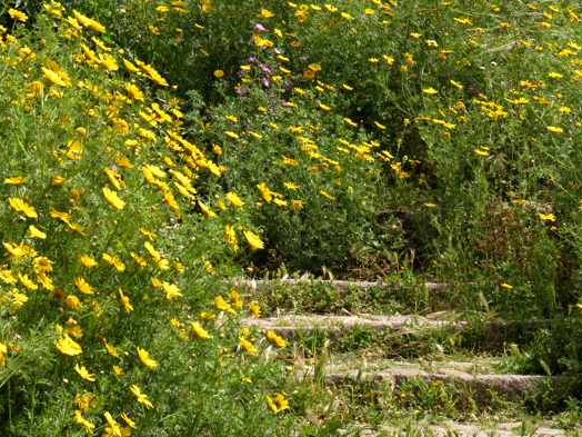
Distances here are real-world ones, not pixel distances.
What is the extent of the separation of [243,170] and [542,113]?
1704mm

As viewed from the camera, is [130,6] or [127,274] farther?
[130,6]

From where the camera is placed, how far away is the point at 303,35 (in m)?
13.8

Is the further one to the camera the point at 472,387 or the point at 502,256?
the point at 502,256

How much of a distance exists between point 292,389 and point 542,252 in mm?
2582

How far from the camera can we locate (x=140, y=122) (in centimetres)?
972

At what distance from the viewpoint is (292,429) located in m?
8.23

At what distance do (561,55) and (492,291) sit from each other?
98.6 inches

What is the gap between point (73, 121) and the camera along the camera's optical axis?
8.06m

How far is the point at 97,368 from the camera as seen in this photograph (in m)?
6.75

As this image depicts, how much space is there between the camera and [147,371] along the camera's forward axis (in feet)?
22.2

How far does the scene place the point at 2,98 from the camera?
7.91 m

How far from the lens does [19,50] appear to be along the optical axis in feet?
28.2

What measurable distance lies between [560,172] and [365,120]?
7.53ft

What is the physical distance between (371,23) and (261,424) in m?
7.14

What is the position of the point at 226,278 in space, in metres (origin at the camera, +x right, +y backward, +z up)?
(-0.24, -8.65, -0.22)

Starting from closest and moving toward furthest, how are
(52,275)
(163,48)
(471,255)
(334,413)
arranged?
(52,275) < (334,413) < (471,255) < (163,48)

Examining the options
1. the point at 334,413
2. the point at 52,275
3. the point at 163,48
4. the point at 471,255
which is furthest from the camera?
the point at 163,48

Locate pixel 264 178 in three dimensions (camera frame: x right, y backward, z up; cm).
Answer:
(-13, -1159, 20)

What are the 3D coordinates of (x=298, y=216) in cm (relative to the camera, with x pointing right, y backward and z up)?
(4, -1155, 1)

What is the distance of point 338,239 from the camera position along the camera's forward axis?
11.7 metres

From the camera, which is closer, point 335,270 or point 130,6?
point 335,270

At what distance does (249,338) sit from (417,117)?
5.77 m
